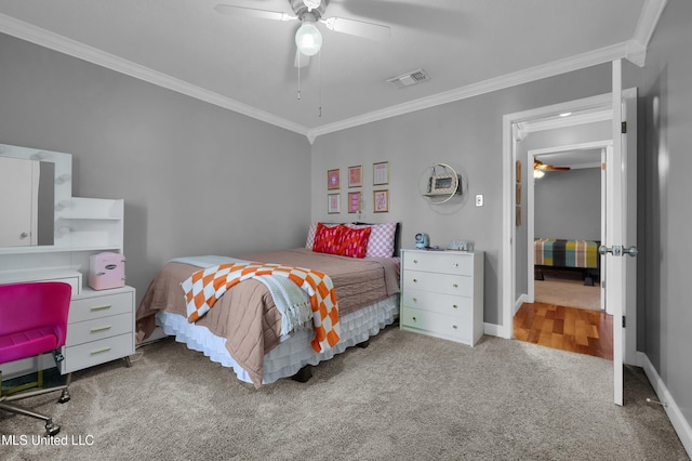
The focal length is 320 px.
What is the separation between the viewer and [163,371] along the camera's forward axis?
2.33 meters

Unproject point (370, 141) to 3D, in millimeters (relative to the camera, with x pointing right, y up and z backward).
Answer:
(304, 1115, -4012)

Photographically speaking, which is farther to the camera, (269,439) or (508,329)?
(508,329)

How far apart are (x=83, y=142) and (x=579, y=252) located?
23.5ft

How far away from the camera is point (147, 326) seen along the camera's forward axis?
2877 millimetres

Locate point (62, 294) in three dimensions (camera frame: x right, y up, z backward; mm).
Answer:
(-1551, -351, -1753)

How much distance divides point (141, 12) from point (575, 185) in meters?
8.26

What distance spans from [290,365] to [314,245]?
6.35 ft

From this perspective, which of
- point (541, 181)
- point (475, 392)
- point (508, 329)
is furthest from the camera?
point (541, 181)

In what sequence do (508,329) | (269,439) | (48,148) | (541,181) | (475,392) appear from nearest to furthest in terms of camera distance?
(269,439), (475,392), (48,148), (508,329), (541,181)

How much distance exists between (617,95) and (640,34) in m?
0.93

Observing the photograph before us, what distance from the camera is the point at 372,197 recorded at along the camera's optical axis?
4.00m

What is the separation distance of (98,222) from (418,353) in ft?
9.27

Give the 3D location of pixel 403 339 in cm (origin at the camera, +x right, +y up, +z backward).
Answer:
(54, -101, -297)

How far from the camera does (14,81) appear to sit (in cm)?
227

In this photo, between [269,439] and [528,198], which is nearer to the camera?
[269,439]

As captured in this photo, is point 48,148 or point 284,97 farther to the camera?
point 284,97

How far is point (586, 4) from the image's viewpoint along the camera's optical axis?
201 centimetres

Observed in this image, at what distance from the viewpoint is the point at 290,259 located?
10.6ft

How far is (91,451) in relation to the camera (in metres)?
1.50

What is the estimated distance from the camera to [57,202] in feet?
7.84

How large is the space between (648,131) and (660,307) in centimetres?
118

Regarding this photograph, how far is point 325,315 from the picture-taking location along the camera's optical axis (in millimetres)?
2197
